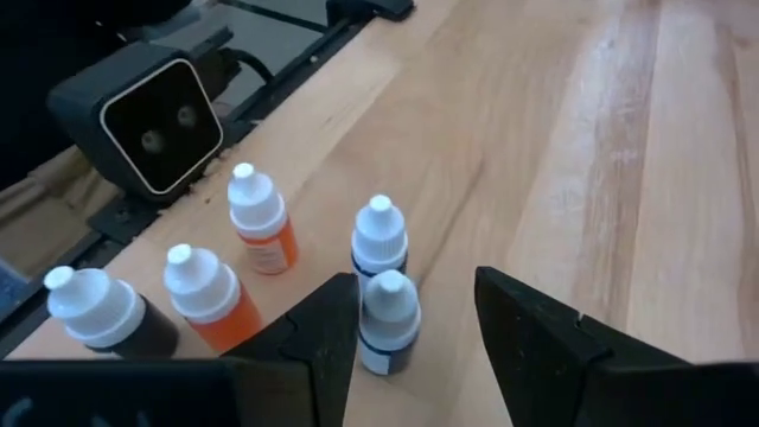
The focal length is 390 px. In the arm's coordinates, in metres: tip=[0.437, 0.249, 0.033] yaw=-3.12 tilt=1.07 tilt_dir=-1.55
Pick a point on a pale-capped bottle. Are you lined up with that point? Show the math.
Pale-capped bottle: at (389, 319)
Going straight down, the gripper lands at: (412, 331)
Error right in the picture ≈ -0.008 m
Error up in the picture ≈ -0.014 m (measured parallel to the ground, though from here the point appears above the landing spot)
Picture right, in the arm's axes = (cos(yaw), sin(yaw)) = (cos(-3.12), sin(-3.12)) = (-1.000, -0.022)
Picture up, in the arm's axes = (-sin(yaw), cos(yaw)) = (0.022, -1.000)
Move = error right × picture right + error up × picture up = -0.008 × (-1.000, -0.022) + (-0.014) × (0.022, -1.000) = (0.008, 0.014) m
Goal = tip + move = (0.437, 0.249) + (0.008, 0.014) = (0.445, 0.263) m
Distance to move = √(0.008² + 0.014²) = 0.016 m
Lined up (within 0.02 m)? 0.016 < 0.02, so yes
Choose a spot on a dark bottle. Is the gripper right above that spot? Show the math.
Dark bottle: at (380, 242)
Going straight down, the gripper lands at: (412, 331)
Error right in the picture ≈ -0.011 m
Error up in the picture ≈ 0.009 m
Picture right, in the arm's axes = (cos(yaw), sin(yaw)) = (cos(-3.12), sin(-3.12)) = (-1.000, -0.022)
Picture up, in the arm's axes = (-sin(yaw), cos(yaw)) = (0.022, -1.000)
Move = error right × picture right + error up × picture up = -0.011 × (-1.000, -0.022) + 0.009 × (0.022, -1.000) = (0.011, -0.009) m
Goal = tip + move = (0.437, 0.249) + (0.011, -0.009) = (0.448, 0.240) m
Distance to move = √(0.011² + (-0.009)²) = 0.014 m
Lined up (within 0.02 m)? 0.014 < 0.02, so yes
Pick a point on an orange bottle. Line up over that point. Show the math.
Orange bottle: at (263, 223)
Going straight down, the gripper lands at: (412, 331)
Error right in the picture ≈ -0.049 m
Error up in the picture ≈ 0.021 m
Picture right, in the arm's axes = (cos(yaw), sin(yaw)) = (cos(-3.12), sin(-3.12)) = (-1.000, -0.022)
Picture up, in the arm's axes = (-sin(yaw), cos(yaw)) = (0.022, -1.000)
Move = error right × picture right + error up × picture up = -0.049 × (-1.000, -0.022) + 0.021 × (0.022, -1.000) = (0.049, -0.020) m
Goal = tip + move = (0.437, 0.249) + (0.049, -0.020) = (0.486, 0.229) m
Distance to move = √(0.049² + (-0.020)²) = 0.053 m
Already lined up (within 0.02 m)? 0.053 ≥ 0.02, so no
